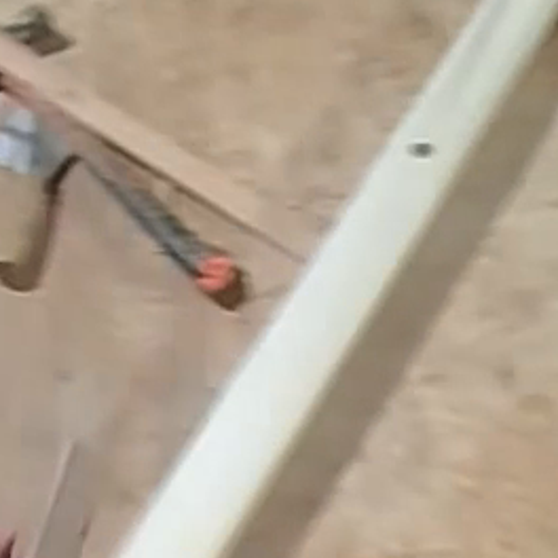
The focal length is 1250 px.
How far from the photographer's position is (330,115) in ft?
3.020

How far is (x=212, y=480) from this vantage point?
84.8cm

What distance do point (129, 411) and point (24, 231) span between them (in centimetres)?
15.4

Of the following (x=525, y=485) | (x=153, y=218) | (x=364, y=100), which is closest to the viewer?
(x=525, y=485)

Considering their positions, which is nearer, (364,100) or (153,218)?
(153,218)

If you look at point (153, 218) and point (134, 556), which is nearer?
point (134, 556)

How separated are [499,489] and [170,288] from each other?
0.250 m

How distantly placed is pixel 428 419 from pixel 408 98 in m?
0.266

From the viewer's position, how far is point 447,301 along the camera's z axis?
0.824 metres

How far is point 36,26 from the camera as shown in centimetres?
95.3

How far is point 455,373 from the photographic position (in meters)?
0.786

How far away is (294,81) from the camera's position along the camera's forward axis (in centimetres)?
94.2

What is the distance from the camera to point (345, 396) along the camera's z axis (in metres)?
0.776

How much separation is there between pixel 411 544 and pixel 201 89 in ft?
1.240

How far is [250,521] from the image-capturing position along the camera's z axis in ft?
2.387

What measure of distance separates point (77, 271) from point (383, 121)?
242mm

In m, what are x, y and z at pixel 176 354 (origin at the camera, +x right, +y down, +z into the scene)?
(-0.065, 0.048, 0.795)

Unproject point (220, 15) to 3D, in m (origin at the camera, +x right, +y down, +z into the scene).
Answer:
(-0.045, -0.202, 0.982)

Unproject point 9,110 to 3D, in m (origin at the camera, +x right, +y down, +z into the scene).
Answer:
(-0.195, -0.121, 0.912)

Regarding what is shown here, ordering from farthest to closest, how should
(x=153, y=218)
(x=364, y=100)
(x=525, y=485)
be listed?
(x=364, y=100), (x=153, y=218), (x=525, y=485)

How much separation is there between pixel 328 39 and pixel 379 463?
36.6 centimetres

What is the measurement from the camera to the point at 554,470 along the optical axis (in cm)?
74.7

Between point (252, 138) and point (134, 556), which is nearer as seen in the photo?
point (134, 556)
